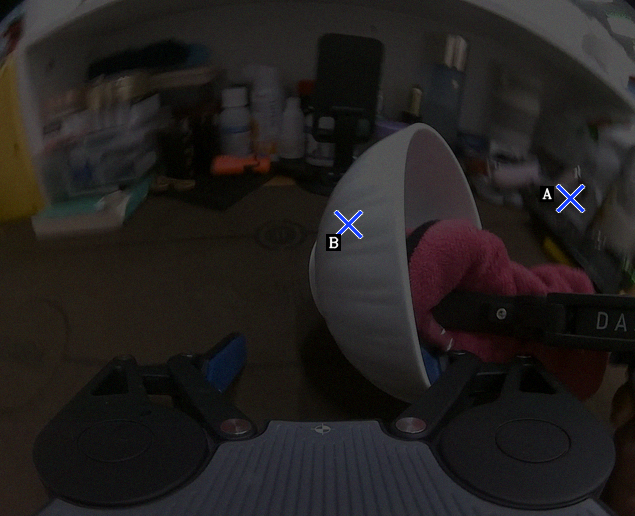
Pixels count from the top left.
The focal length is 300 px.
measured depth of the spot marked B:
3.6 in
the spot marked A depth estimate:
12.2 in
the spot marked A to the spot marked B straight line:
16.7 in
